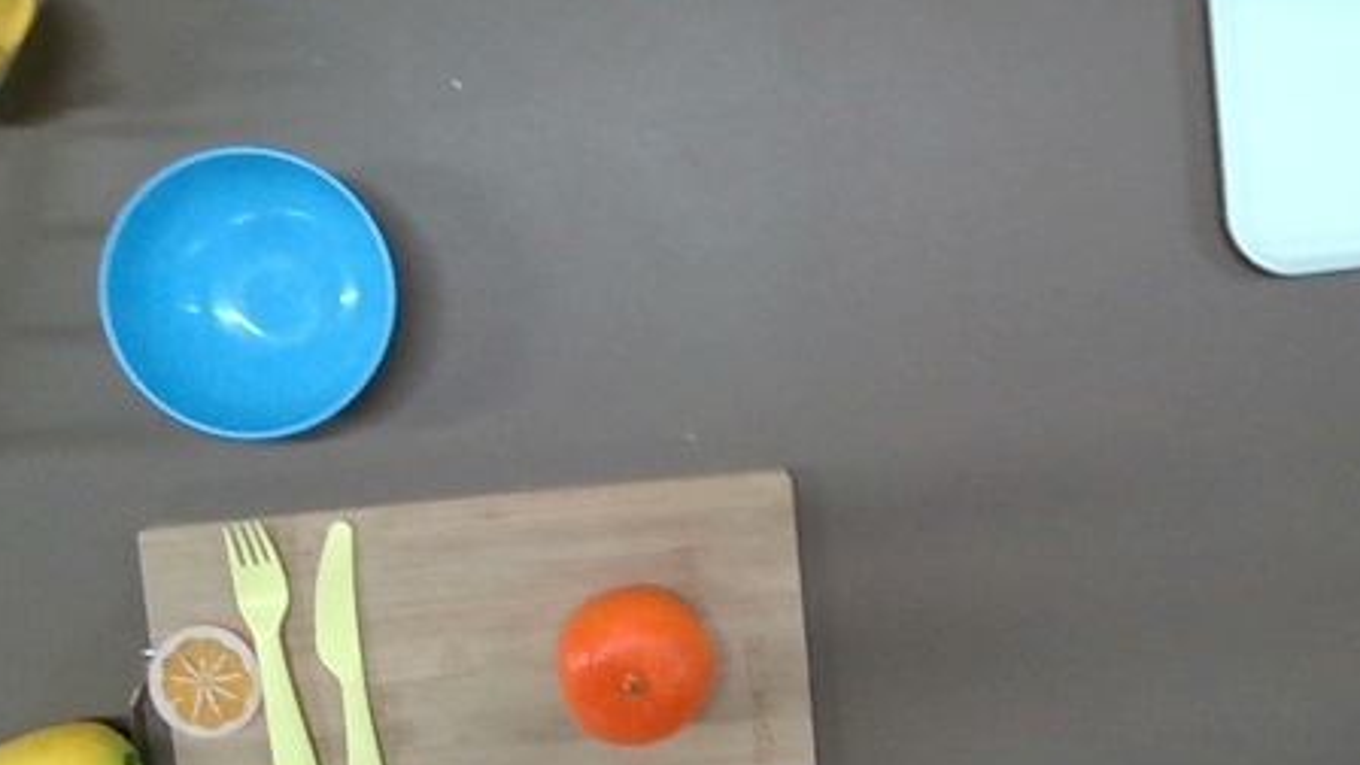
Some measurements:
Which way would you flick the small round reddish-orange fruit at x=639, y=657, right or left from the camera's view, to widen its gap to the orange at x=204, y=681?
right
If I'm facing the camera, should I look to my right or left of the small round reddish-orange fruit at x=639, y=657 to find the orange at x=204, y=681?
right
